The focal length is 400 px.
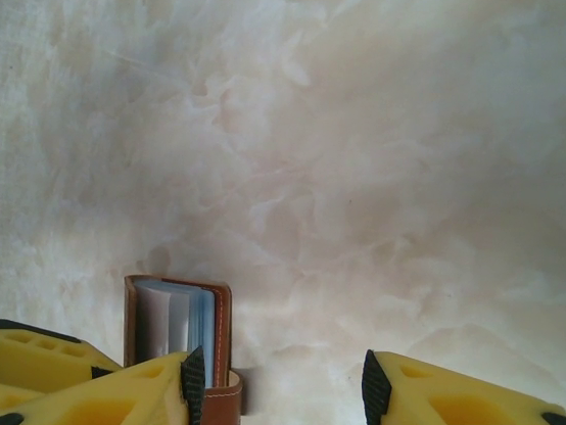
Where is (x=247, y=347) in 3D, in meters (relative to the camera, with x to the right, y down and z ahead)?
(-0.017, 0.064, 0.188)

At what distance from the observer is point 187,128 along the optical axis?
0.746ft

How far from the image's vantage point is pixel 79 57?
0.334 metres

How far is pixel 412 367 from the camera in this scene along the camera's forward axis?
80 millimetres

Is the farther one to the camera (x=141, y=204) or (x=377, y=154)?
(x=141, y=204)

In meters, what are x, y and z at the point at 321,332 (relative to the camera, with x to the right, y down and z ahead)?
(0.015, 0.048, 0.161)

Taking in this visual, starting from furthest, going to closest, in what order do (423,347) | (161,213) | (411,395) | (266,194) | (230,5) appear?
(161,213), (230,5), (266,194), (423,347), (411,395)

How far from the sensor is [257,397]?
0.182 m

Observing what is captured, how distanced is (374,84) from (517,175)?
0.060 meters

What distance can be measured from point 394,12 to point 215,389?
0.165 m

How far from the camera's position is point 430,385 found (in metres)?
0.072

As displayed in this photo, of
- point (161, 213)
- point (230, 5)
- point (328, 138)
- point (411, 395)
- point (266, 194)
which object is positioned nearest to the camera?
point (411, 395)

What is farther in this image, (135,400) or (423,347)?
(423,347)

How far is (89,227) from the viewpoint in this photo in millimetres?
308

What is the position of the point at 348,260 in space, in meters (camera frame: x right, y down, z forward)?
(0.025, 0.018, 0.154)

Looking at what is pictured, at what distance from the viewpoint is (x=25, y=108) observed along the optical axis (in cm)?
42.7

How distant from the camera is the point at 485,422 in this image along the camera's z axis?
6.7 centimetres

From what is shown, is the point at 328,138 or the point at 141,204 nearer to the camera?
the point at 328,138

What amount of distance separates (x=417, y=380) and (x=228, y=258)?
136 millimetres

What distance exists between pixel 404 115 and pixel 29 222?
0.401 metres

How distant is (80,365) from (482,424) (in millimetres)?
154

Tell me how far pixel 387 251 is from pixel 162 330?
0.377 feet

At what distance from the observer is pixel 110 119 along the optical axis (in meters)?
0.292
